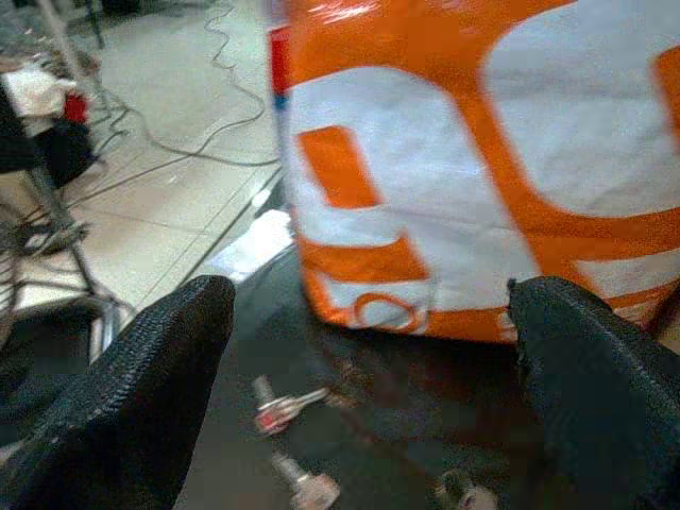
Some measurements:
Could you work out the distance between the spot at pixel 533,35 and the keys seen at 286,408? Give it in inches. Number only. 10.8
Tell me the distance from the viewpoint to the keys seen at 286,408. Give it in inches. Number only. 12.3
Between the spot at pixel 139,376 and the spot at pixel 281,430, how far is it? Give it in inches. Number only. 10.3
